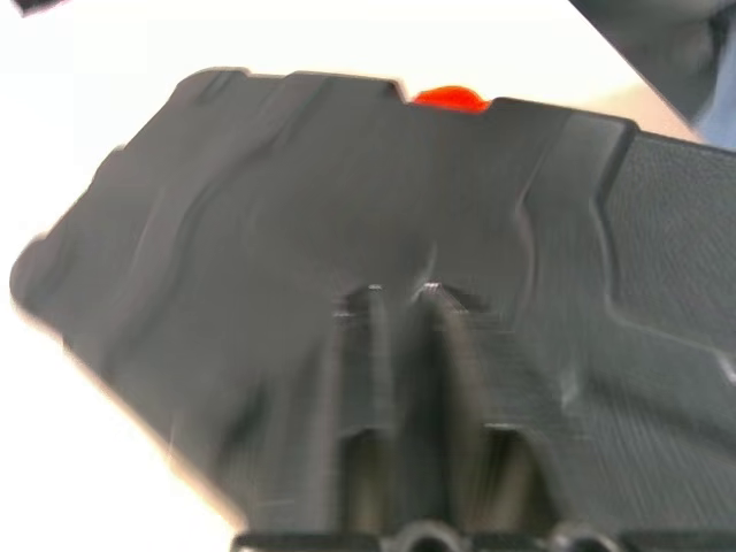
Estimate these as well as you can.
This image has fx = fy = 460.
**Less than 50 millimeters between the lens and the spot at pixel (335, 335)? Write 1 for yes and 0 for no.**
0

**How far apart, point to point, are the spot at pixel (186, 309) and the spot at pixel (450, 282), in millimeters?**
78 millimeters

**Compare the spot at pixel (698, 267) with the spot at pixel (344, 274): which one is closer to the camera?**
the spot at pixel (698, 267)

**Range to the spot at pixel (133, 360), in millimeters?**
131 millimeters

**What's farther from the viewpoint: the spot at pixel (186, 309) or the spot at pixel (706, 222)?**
the spot at pixel (186, 309)

